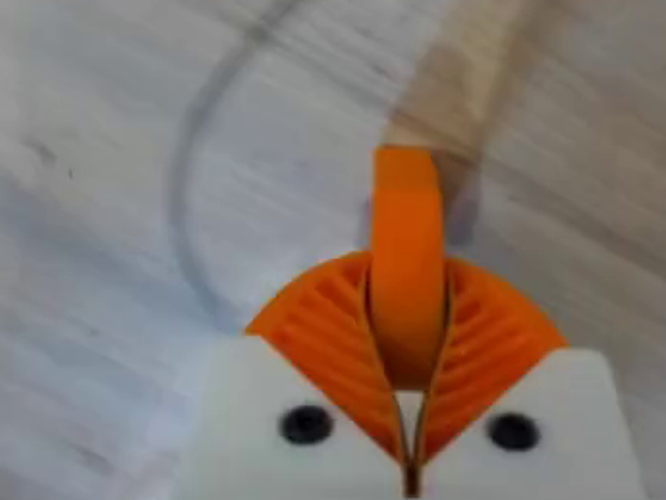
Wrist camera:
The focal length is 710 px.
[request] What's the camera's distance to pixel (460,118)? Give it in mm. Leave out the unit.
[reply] 238
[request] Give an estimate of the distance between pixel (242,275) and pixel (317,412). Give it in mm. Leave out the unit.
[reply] 131
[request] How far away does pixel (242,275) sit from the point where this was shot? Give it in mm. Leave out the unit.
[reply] 275
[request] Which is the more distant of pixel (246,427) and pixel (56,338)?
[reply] pixel (56,338)
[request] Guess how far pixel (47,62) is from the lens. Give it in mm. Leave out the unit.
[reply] 257
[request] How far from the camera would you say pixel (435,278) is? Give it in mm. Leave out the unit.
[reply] 185
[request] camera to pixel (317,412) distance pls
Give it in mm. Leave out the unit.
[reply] 149
